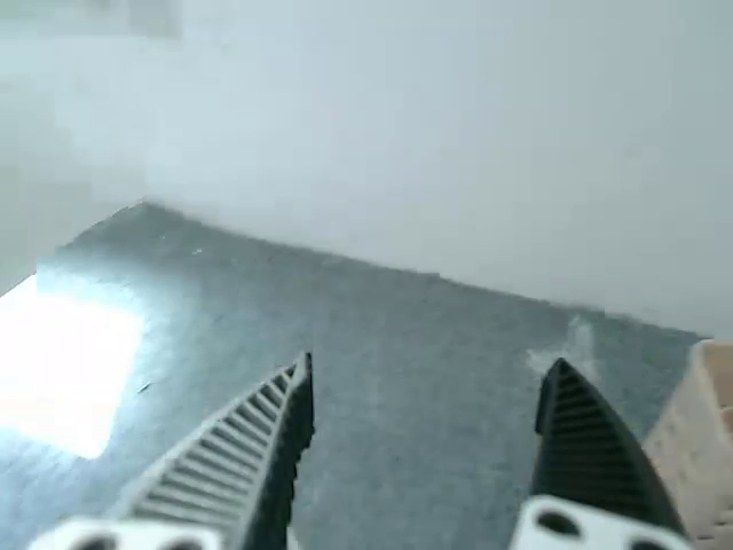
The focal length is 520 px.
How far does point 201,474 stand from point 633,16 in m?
0.425

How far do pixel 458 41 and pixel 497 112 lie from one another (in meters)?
0.067

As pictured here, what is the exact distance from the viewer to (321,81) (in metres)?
0.489

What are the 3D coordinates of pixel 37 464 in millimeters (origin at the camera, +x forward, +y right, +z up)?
(362, -221, -133)

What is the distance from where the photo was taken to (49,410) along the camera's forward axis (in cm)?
39.4

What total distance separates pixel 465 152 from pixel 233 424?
425 mm

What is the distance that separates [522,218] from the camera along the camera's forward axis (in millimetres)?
499

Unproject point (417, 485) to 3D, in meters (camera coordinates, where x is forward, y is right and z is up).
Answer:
(0.368, 0.043, -0.149)

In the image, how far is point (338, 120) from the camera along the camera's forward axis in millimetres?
506

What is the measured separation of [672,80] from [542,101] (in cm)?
9.2

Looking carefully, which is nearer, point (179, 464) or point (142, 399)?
point (179, 464)

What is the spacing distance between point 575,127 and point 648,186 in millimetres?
80

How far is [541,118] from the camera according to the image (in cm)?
43.7

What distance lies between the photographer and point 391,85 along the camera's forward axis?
46.6 centimetres

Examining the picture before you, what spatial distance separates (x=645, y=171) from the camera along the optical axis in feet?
1.419

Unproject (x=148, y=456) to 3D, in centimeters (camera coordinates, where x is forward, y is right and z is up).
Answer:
(37.1, -14.7, -13.0)

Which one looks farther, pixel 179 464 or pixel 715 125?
pixel 715 125

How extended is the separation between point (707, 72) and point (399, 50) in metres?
0.232

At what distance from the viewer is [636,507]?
78mm

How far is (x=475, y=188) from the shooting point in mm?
498
